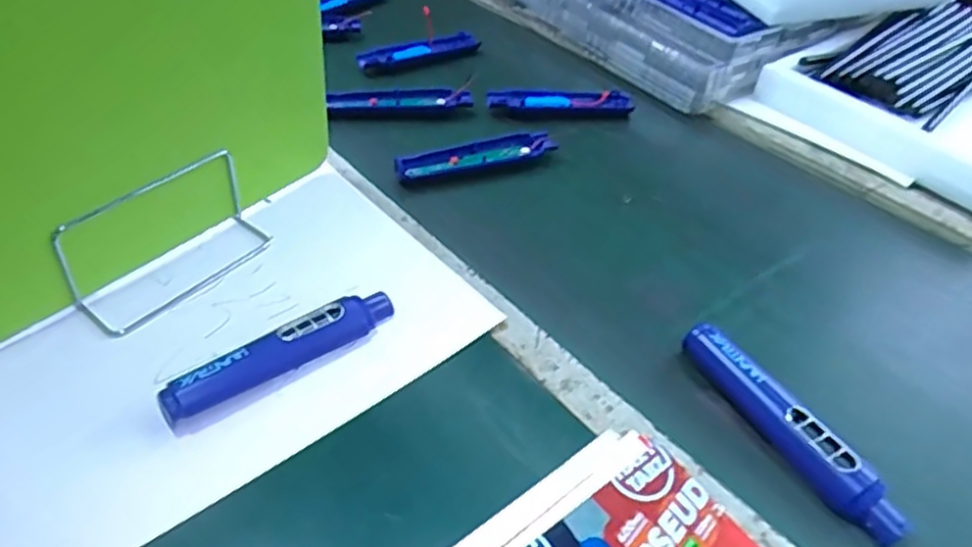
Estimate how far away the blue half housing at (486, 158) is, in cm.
69.9
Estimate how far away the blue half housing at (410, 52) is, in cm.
88.2
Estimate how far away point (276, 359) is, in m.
0.467
